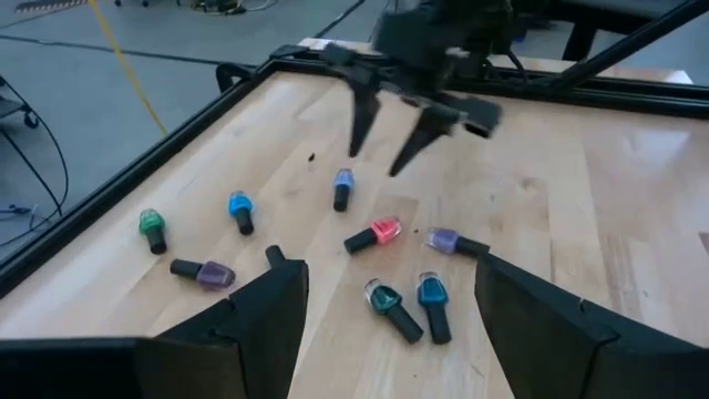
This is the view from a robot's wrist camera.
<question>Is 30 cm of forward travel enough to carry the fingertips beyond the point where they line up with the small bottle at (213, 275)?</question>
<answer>yes</answer>
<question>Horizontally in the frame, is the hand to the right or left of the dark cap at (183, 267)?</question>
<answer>right</answer>
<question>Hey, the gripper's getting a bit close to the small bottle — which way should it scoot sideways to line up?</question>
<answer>left</answer>
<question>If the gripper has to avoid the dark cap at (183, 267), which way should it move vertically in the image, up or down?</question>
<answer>up</answer>
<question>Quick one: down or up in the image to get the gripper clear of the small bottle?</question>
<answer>up</answer>
